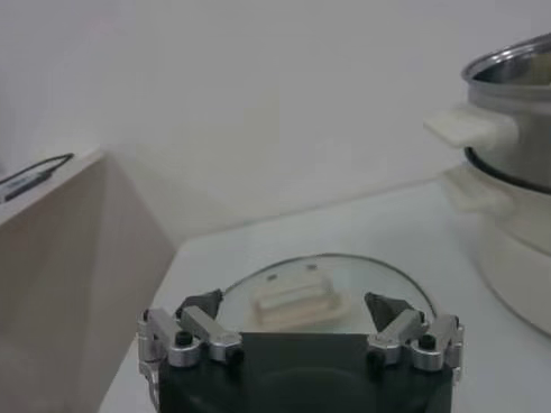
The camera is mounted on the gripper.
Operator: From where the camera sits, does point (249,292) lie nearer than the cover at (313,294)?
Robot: no
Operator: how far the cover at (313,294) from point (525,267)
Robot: 0.189 m
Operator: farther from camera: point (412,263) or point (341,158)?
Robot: point (341,158)
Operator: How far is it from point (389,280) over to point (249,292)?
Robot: 0.180 m
